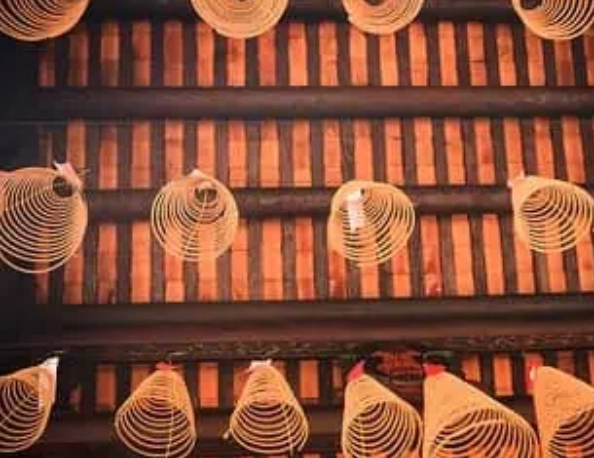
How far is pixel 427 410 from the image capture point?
406 centimetres

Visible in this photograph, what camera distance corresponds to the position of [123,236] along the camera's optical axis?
598cm

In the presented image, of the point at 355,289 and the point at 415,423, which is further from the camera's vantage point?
the point at 355,289

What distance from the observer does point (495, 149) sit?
597 cm

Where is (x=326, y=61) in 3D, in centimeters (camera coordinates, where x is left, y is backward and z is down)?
(-25, -601, -138)

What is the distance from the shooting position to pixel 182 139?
19.8 ft

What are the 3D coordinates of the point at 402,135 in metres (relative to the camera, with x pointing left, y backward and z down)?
(-0.88, -6.00, -0.78)

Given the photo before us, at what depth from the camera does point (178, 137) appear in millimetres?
6046

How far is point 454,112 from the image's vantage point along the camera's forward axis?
5773 millimetres

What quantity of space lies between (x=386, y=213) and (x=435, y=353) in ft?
3.40

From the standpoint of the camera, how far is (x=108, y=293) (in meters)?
5.93

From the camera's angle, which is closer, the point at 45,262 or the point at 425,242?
the point at 45,262

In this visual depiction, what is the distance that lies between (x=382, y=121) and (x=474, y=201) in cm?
102

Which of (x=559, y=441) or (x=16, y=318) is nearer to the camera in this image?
(x=559, y=441)

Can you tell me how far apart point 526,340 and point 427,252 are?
122cm

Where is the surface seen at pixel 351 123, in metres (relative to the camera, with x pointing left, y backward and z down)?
(-0.46, -6.02, -0.87)

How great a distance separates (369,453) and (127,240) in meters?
2.55

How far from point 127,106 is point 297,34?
1489 mm

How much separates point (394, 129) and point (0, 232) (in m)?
3.06

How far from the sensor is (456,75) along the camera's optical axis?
598 cm

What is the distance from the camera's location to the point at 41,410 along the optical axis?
4607mm
